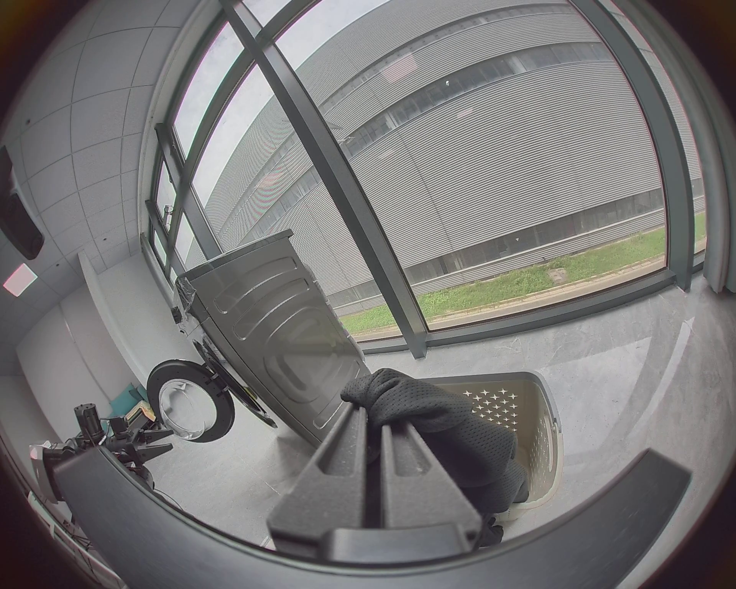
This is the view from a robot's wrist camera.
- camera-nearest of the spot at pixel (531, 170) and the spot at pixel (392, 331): The spot at pixel (531, 170)
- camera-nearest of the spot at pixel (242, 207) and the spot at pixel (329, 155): The spot at pixel (329, 155)
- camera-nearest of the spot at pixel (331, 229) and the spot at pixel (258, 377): The spot at pixel (258, 377)
